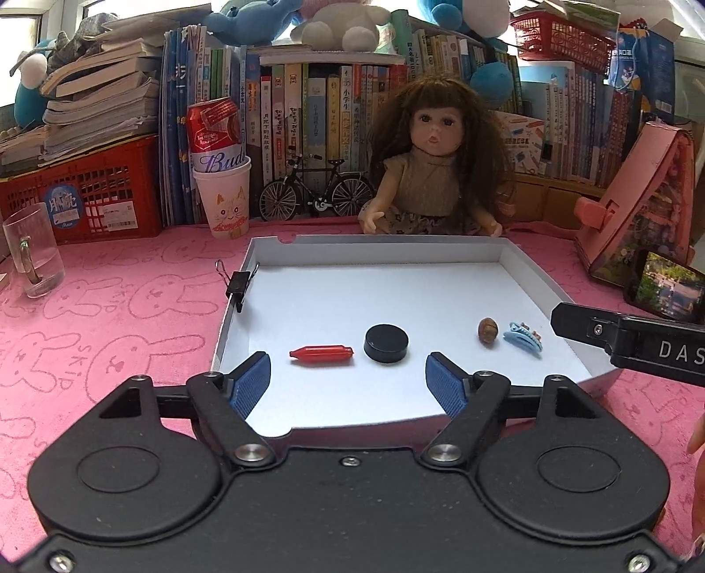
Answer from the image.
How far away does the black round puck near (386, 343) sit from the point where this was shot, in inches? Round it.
I'd estimate 10 in.

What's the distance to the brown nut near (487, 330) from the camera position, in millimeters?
The brown nut near (487, 330) sits about 260 mm away.

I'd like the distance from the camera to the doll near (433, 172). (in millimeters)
About 390 mm from the camera.

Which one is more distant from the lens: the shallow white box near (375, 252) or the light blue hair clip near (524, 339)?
The more distant is the shallow white box.

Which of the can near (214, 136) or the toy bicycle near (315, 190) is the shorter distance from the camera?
Going with the can.

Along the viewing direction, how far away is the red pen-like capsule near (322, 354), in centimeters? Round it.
Maybe 23 cm.

